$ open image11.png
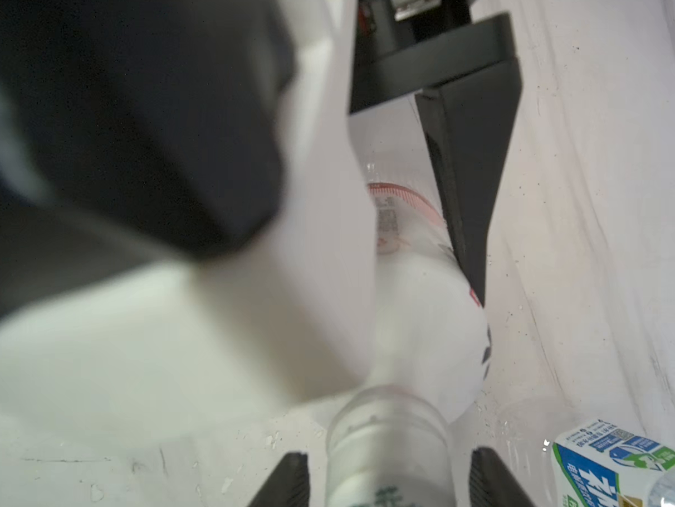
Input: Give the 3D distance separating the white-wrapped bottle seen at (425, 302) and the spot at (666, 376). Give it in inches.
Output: Looks like 19.0 in.
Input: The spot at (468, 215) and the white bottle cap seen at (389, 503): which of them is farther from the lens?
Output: Looks like the spot at (468, 215).
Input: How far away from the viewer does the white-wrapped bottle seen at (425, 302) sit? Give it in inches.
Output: Depth: 4.3 in.
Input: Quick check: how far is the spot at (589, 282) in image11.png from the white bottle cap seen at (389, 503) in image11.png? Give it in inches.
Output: 15.4 in
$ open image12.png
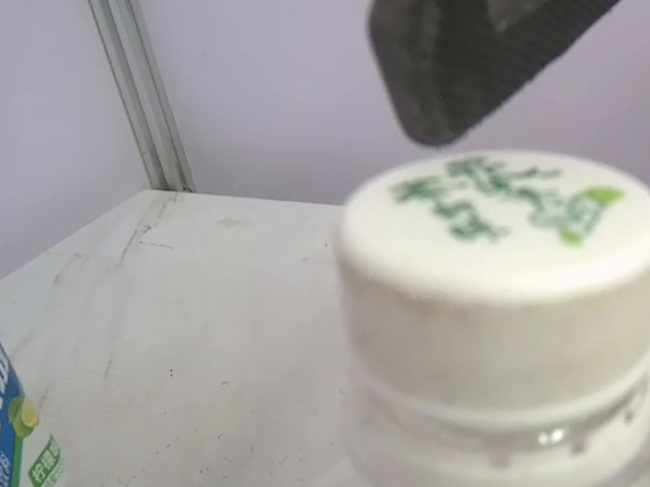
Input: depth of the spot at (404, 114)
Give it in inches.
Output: Estimated at 2.7 in.
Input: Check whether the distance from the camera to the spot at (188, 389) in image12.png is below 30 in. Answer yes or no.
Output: yes
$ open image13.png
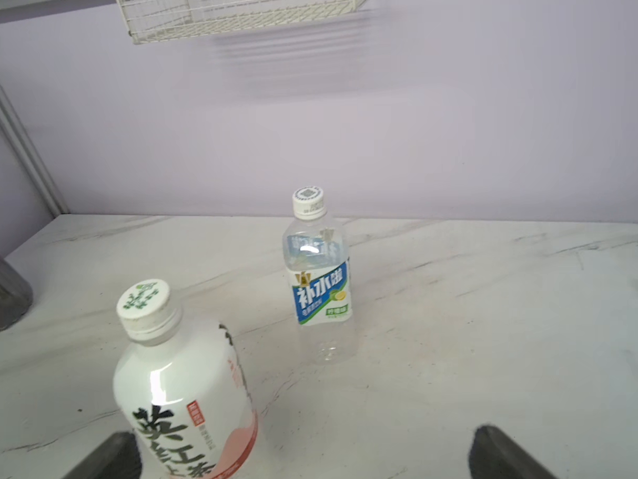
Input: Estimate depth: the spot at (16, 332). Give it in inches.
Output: About 20.0 in from the camera.
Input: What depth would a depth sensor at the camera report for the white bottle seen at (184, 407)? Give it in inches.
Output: It's roughly 7.5 in from the lens.
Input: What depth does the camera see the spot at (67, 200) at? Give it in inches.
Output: 31.7 in or so.
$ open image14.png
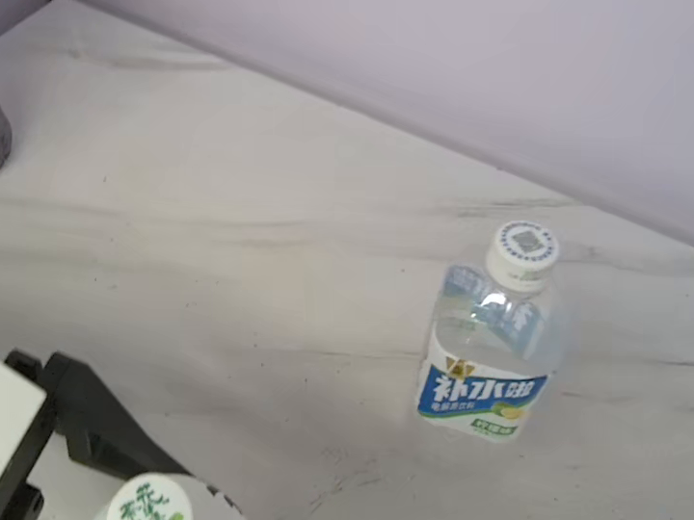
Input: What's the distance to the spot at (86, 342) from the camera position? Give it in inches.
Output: Maybe 19.8 in.
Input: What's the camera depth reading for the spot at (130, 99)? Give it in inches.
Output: About 27.2 in from the camera.
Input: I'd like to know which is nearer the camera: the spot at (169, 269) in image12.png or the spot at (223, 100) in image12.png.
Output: It's the spot at (169, 269) in image12.png.
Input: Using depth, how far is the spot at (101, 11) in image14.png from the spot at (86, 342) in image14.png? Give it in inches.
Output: Straight line: 19.0 in.
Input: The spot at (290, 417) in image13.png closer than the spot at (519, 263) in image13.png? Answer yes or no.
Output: yes
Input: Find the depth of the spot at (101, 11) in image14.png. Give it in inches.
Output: Roughly 31.3 in.
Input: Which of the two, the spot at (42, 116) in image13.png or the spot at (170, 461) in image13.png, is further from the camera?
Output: The spot at (42, 116) in image13.png lies farther out.
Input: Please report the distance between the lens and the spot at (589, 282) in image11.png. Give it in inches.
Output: I'd estimate 14.5 in.
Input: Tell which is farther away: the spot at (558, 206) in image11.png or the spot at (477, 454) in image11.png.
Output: Probably the spot at (558, 206) in image11.png.
